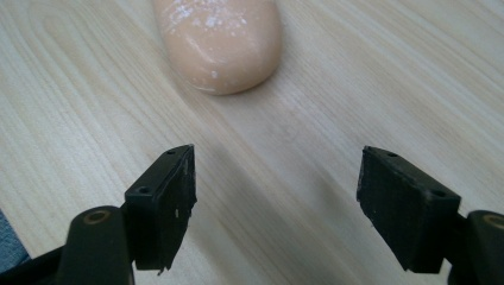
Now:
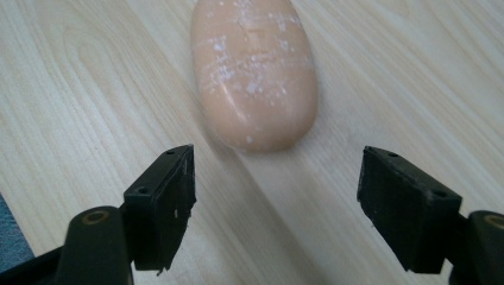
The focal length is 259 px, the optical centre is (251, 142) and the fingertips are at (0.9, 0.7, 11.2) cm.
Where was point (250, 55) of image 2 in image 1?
out of view
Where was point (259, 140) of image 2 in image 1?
[225, 74]
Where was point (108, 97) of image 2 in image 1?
[77, 64]
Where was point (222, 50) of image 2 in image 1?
out of view
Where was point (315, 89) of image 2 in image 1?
[277, 21]
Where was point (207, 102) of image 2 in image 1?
[169, 45]
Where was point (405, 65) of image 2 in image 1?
out of view
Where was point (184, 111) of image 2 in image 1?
[153, 67]
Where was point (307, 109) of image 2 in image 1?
[270, 38]
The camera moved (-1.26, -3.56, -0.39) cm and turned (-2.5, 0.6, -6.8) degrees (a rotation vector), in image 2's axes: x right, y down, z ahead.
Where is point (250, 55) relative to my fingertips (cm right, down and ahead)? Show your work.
In image 1: out of view, so can't triangulate
Depth by eye ~ 11.7 cm
Right of the camera = (x - centre x) * depth / focal length = (250 - 251) * 11.7 / 259 = 0.0 cm
Down from the camera = (y - centre y) * depth / focal length = (55 - 142) * 11.7 / 259 = -3.9 cm
From the fingertips = (right, down, depth) - fingertips = (0.0, -3.9, 11.7) - (0.9, 0.7, 11.2) = (-0.9, -4.6, 0.5) cm
Between the fingers? no
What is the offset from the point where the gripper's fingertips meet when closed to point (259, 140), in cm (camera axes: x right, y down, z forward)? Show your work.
In image 1: (225, 74)
Lens distortion: small
With the camera's turn undone = (225, 74) rotated by (2.5, -0.6, 6.8) degrees = (231, 59)
Shift in y = 59 - 140 = -81 px
Pixels from centre = 59 - 142 = -83 px
Depth = (focal length * move down - pixels from centre * move ahead) / shift = (259 * (-3.56) - (-83) * (-0.39)) / (-81) = (-922.04 - 32.37) / (-81) = -954.41 / (-81) = 11.8 cm
Right of the camera = (x - centre x) * depth / focal length = (259 - 251) * 11.8 / 259 = 0.4 cm
Down from the camera = (y - centre y) * depth / focal length = (140 - 142) * 11.8 / 259 = -0.1 cm
From the fingertips = (right, down, depth) - fingertips = (0.4, -0.1, 11.8) - (0.9, 0.7, 11.2) = (-0.5, -0.8, 0.6) cm
Between the fingers? maybe
